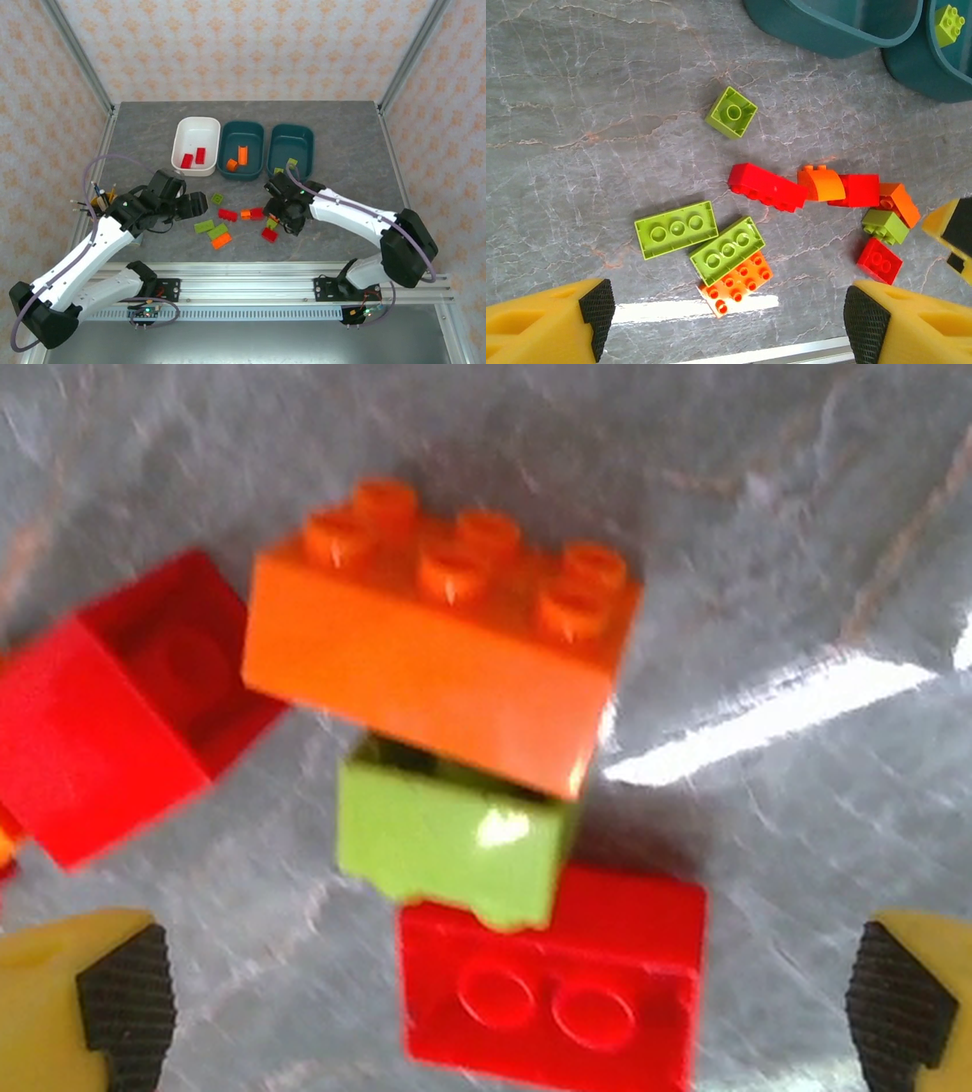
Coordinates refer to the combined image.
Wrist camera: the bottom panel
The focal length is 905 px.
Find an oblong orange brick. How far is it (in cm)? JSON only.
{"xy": [442, 633], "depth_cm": 11.0}
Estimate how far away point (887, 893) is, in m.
0.14
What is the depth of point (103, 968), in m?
0.08
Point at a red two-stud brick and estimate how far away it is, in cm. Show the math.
Pixel: (554, 991)
Edge pixels: (394, 951), (698, 1001)
Apparent span = √((698 - 394)² + (1001 - 951)²) = 308 px
Actual span ≈ 4.8 cm
Distance from the camera = focal length · actual span / apparent span = 905 · 4.8 / 308 = 14.1 cm
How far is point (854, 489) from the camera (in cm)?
12.3
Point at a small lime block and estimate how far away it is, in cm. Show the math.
Pixel: (450, 839)
Edge pixels: (338, 803), (556, 876)
Apparent span = √((556 - 338)² + (876 - 803)²) = 230 px
Actual span ≈ 3.2 cm
Distance from the camera = focal length · actual span / apparent span = 905 · 3.2 / 230 = 12.6 cm
